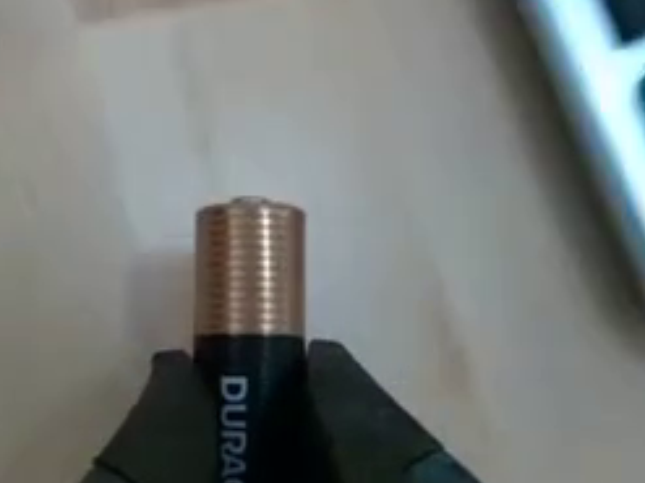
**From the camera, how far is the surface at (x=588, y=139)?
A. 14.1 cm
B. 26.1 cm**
A

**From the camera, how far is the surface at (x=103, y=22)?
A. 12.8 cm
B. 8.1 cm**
A

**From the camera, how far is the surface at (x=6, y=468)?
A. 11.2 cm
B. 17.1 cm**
A

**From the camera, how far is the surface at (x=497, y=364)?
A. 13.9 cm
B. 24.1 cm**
A

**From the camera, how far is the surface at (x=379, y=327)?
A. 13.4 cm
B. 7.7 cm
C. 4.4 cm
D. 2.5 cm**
A

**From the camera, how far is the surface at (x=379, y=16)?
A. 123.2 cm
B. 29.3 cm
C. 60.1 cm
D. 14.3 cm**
D

